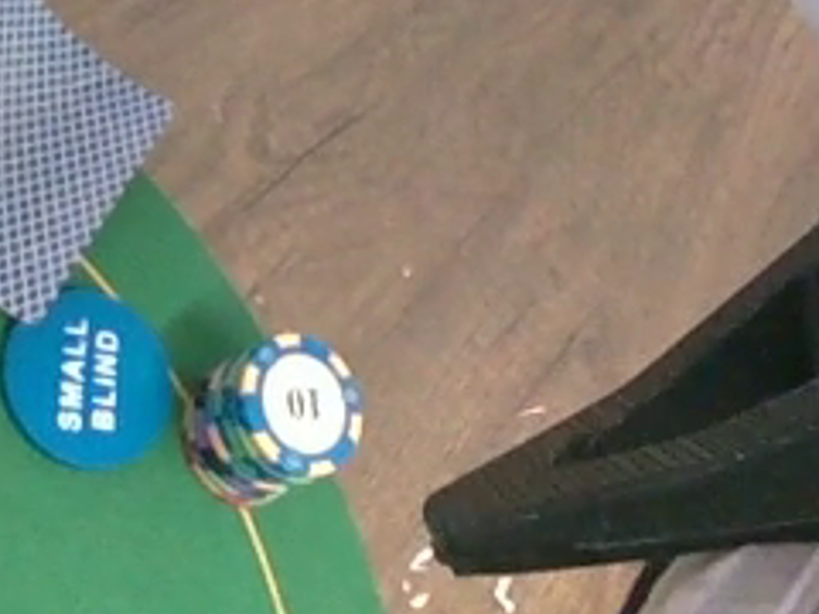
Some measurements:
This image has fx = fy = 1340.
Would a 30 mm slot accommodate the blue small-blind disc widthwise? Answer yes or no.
No.
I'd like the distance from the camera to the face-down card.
Approx. 359 mm.
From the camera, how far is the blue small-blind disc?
Approx. 353 mm.
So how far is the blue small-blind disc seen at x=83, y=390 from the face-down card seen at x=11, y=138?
Approx. 71 mm.
